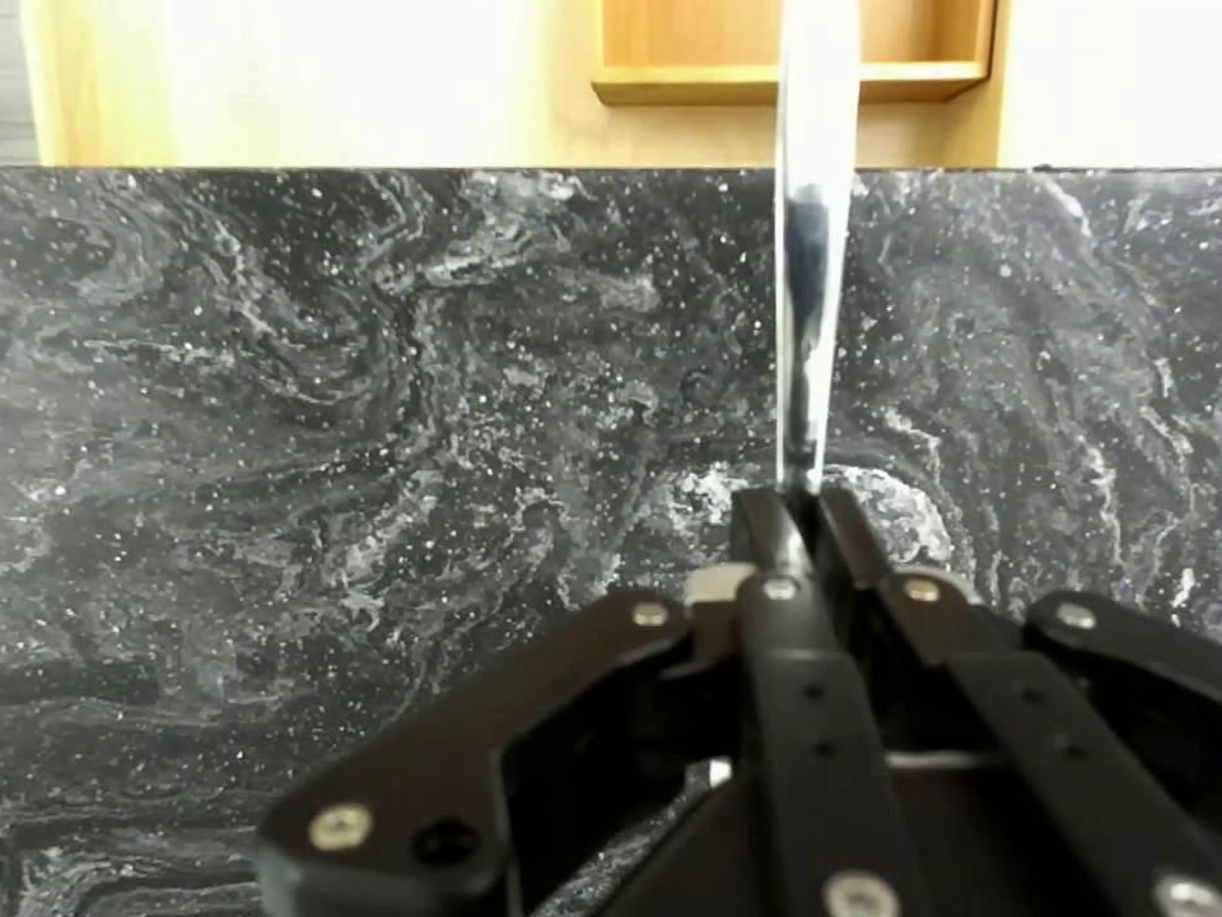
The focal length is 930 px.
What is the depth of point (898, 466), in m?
0.30
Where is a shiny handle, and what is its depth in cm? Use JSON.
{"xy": [820, 59], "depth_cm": 14.5}
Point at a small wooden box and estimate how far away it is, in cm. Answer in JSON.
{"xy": [690, 49], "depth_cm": 40.8}
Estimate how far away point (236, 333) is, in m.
0.30
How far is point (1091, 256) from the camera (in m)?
0.28
